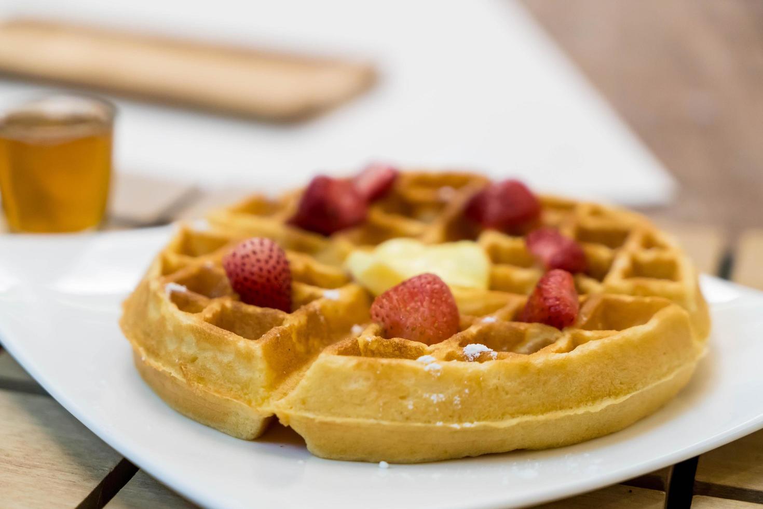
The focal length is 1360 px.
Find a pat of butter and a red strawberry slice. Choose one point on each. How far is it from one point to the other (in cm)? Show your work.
Pat of butter: pixel (418, 263), depth ≈ 43.2 cm
Red strawberry slice: pixel (417, 310), depth ≈ 39.3 cm
Gap across the image ≈ 1.4 cm
Depth gap = 43.2 − 39.3 = 3.9 cm
Straight-line distance = √(gap across the image² + depth gap²) = √(1.4² + 3.9²) = 4.1 cm
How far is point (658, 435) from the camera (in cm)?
38.2
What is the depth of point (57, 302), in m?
0.45
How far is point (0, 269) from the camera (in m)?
0.47
